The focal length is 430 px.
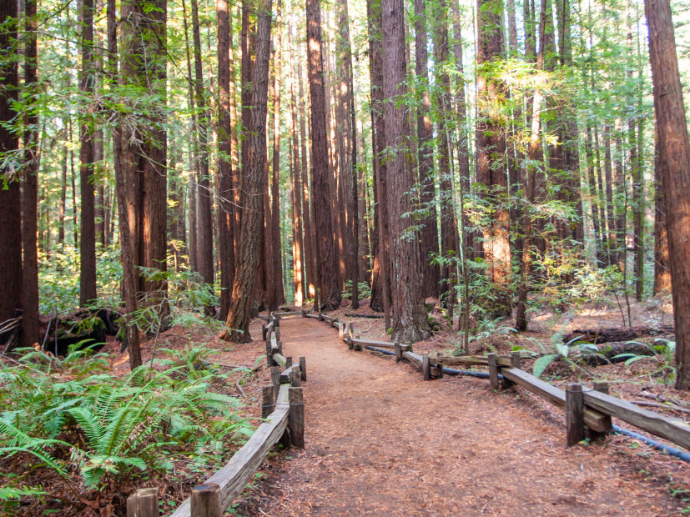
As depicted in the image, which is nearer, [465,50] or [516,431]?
[516,431]

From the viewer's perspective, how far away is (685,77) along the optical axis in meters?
21.0

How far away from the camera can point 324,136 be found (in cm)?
1861

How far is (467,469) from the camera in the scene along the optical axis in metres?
4.20

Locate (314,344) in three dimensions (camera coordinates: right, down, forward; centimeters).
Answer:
(-93, 261, 1295)

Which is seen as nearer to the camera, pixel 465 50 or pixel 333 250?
pixel 333 250

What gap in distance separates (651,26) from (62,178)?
2894 centimetres

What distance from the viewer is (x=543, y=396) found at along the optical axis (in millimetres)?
5066

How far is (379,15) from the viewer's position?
1285 centimetres

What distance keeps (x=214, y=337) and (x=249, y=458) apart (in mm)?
9956

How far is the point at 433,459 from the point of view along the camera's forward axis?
449 centimetres

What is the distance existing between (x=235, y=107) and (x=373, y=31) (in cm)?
804

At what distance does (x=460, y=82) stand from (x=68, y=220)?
27.1m

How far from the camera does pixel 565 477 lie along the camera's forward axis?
12.6ft

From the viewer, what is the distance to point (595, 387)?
14.5 feet

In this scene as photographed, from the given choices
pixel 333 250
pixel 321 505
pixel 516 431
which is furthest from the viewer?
pixel 333 250

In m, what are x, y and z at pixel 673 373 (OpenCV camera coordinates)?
(4.26, 1.50, 5.56)

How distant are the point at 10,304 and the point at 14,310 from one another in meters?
0.16

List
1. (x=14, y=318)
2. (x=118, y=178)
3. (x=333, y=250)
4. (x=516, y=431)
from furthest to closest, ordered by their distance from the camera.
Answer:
1. (x=333, y=250)
2. (x=14, y=318)
3. (x=118, y=178)
4. (x=516, y=431)

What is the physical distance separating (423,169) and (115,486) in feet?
44.1

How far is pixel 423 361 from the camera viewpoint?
810cm

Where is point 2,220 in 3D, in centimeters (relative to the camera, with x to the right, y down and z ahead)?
(-746, -83, 935)

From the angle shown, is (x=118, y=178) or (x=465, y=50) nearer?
(x=118, y=178)
